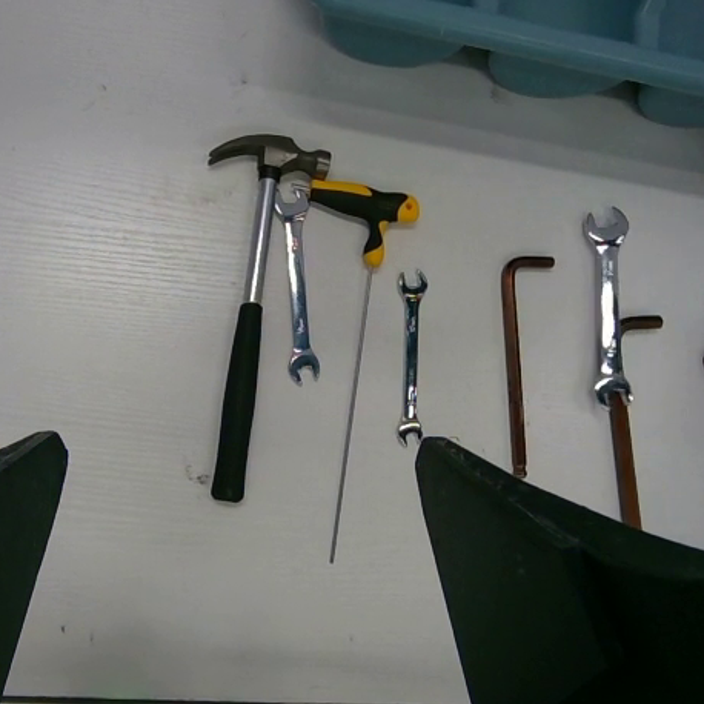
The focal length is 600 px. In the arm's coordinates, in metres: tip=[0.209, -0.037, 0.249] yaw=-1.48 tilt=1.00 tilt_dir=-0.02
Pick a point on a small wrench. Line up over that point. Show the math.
Small wrench: at (291, 214)
Where the gripper would land: (191, 446)
Gap right in the picture ≈ 0.064 m
Gap up in the picture ≈ 0.156 m
Picture right, in the arm's axes = (cos(yaw), sin(yaw)) = (cos(-1.48), sin(-1.48)) = (0.091, -0.996)
Picture up, in the arm's axes = (-sin(yaw), cos(yaw)) = (0.996, 0.091)
Move = gap right · picture right + gap up · picture up = 0.064 · (0.091, -0.996) + 0.156 · (0.996, 0.091) = (0.161, -0.050) m
Target = tip + move = (0.209, -0.037) + (0.161, -0.050) = (0.370, -0.087) m
Distance to move = √(0.161² + (-0.050)²) = 0.169 m
Lined up already (within 0.02 m)? 0.169 ≥ 0.02, so no
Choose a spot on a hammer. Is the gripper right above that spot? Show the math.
Hammer: at (280, 157)
Where the gripper would land: (191, 446)
Gap right in the picture ≈ 0.054 m
Gap up in the picture ≈ 0.190 m
Picture right, in the arm's axes = (cos(yaw), sin(yaw)) = (cos(-1.48), sin(-1.48)) = (0.091, -0.996)
Picture up, in the arm's axes = (-sin(yaw), cos(yaw)) = (0.996, 0.091)
Move = gap right · picture right + gap up · picture up = 0.054 · (0.091, -0.996) + 0.190 · (0.996, 0.091) = (0.194, -0.036) m
Target = tip + move = (0.209, -0.037) + (0.194, -0.036) = (0.403, -0.073) m
Distance to move = √(0.194² + (-0.036)²) = 0.197 m
Lined up (within 0.02 m)? 0.197 ≥ 0.02, so no
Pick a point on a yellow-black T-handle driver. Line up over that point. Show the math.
Yellow-black T-handle driver: at (349, 199)
Where the gripper would land: (191, 446)
Gap right in the picture ≈ 0.103 m
Gap up in the picture ≈ 0.166 m
Picture right, in the arm's axes = (cos(yaw), sin(yaw)) = (cos(-1.48), sin(-1.48)) = (0.091, -0.996)
Picture up, in the arm's axes = (-sin(yaw), cos(yaw)) = (0.996, 0.091)
Move = gap right · picture right + gap up · picture up = 0.103 · (0.091, -0.996) + 0.166 · (0.996, 0.091) = (0.175, -0.087) m
Target = tip + move = (0.209, -0.037) + (0.175, -0.087) = (0.384, -0.124) m
Distance to move = √(0.175² + (-0.087)²) = 0.195 m
Lined up already (within 0.02 m)? 0.195 ≥ 0.02, so no
